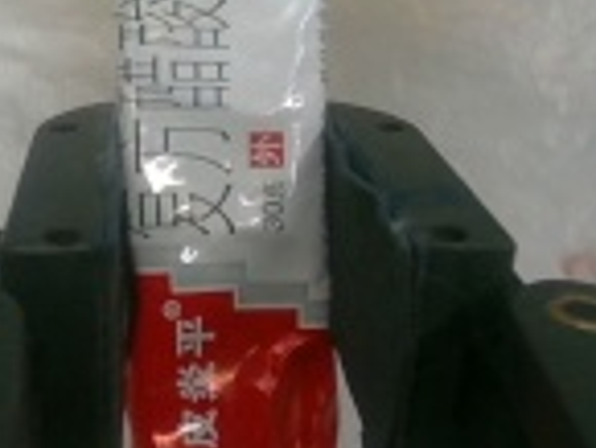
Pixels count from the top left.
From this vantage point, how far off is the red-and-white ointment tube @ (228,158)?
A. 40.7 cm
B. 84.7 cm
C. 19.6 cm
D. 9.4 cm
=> D.
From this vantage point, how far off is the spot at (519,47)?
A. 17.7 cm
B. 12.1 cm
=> A.
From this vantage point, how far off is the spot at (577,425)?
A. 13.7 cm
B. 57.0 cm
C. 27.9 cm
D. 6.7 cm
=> D.
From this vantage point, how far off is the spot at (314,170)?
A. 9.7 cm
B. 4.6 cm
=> A.
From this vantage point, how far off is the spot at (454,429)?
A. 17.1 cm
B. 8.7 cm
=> B.
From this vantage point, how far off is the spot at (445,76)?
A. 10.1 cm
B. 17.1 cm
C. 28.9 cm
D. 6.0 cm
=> B.
